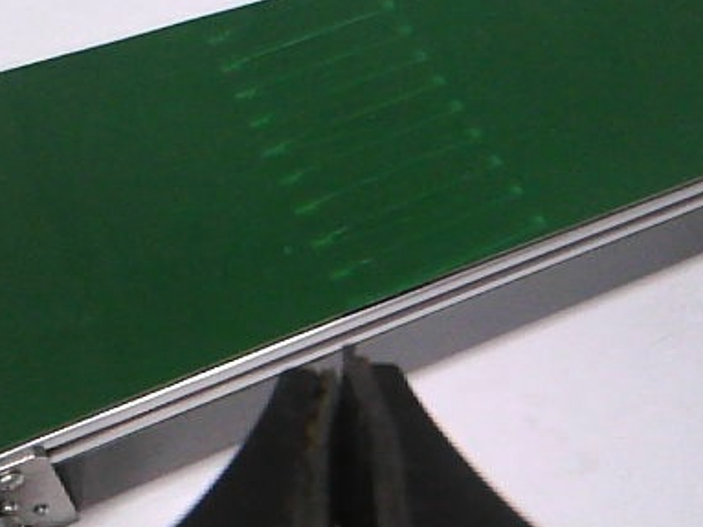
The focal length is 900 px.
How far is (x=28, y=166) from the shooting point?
1.056 ft

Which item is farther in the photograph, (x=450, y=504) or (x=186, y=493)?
(x=186, y=493)

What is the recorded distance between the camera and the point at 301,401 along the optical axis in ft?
0.354

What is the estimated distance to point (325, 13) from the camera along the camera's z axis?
0.368 metres

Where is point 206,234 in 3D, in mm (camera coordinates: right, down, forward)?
(-50, -10, 312)

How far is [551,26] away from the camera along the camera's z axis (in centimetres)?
37.1

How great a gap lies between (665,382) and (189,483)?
19.2cm

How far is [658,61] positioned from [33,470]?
0.277m

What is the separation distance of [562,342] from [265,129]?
0.151 meters

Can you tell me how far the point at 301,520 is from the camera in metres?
0.080

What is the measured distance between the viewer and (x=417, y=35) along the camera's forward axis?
36.4 cm

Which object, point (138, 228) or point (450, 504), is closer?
point (450, 504)

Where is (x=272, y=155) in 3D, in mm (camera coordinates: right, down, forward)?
(-29, -40, 330)

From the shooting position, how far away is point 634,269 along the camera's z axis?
38.1 centimetres

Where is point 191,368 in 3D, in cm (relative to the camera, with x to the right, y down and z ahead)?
(-5.1, 3.3, 28.7)

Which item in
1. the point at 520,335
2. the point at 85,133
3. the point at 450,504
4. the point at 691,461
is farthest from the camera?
the point at 520,335

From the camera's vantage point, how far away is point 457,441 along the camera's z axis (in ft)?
1.151

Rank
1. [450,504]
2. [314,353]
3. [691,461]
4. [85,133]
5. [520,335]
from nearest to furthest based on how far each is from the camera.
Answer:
[450,504]
[314,353]
[85,133]
[691,461]
[520,335]

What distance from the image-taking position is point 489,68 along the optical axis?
14.06 inches

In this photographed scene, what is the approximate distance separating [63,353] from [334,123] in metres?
0.129

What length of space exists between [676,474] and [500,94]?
0.523 feet

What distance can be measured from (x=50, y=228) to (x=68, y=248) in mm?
11

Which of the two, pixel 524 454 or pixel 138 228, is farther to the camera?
pixel 524 454
